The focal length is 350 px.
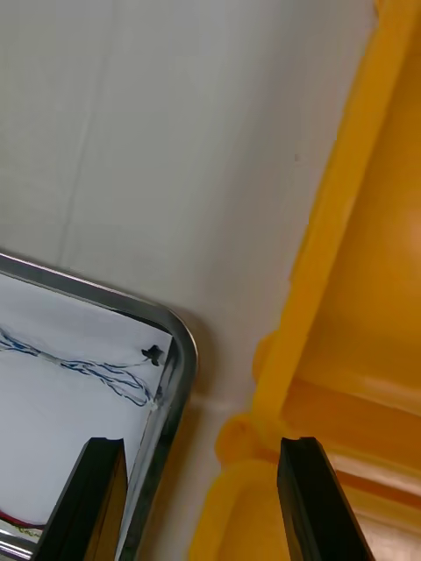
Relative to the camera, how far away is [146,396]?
0.255 m

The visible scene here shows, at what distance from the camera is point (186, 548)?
0.898ft

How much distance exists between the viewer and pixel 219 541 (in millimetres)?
195

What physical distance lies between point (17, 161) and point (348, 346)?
10.46 inches

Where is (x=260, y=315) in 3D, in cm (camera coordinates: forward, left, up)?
(24.5, -4.1, -2.5)

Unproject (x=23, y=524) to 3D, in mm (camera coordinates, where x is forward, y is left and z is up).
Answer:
(278, 146, -199)

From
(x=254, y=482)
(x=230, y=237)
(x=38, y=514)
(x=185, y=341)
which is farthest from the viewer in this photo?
(x=38, y=514)

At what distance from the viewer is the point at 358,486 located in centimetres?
18.9

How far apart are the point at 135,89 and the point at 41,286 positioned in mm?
148

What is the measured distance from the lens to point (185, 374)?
0.220 m

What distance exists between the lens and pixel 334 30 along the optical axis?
0.216 m

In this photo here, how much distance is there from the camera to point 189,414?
25.9cm

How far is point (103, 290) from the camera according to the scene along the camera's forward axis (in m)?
0.223

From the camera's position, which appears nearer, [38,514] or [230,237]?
[230,237]

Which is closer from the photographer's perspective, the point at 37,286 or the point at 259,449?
the point at 259,449

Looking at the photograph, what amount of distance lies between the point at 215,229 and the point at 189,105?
0.083m

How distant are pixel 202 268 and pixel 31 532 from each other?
25.7cm

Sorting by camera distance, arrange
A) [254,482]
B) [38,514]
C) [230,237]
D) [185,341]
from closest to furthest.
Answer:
[254,482] < [185,341] < [230,237] < [38,514]

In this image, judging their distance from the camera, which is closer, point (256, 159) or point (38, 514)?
point (256, 159)

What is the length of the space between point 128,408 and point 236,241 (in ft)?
0.482

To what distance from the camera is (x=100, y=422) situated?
0.855ft

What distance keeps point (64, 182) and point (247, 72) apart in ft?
0.472

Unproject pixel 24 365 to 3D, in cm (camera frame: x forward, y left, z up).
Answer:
(25.9, 13.4, -6.4)
